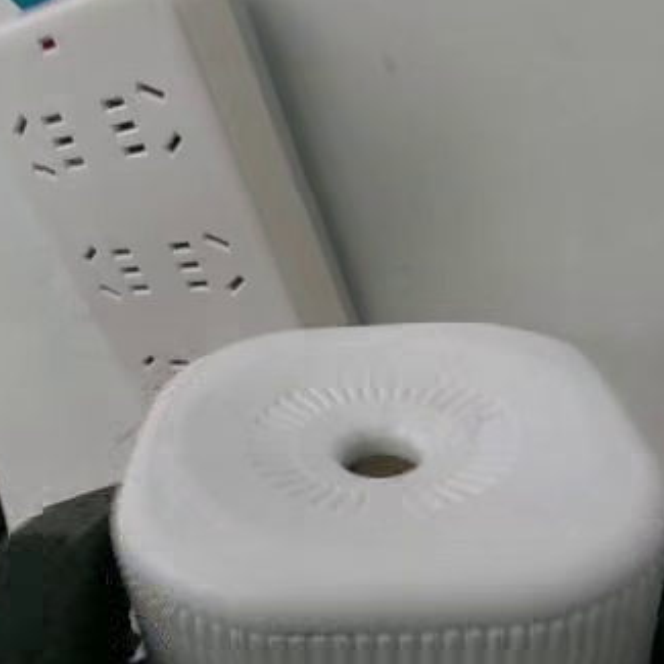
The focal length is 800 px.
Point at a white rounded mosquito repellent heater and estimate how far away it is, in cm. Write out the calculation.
Location: (393, 534)
Edges: (133, 602), (656, 602)
Size in the image = 656 - 133 = 523 px
Actual size ≈ 4.8 cm
Depth = focal length * actual size / size in the image = 800 * 4.8 / 523 = 7.3 cm
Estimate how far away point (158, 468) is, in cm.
8.2
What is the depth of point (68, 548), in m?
0.077
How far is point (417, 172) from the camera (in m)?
0.205
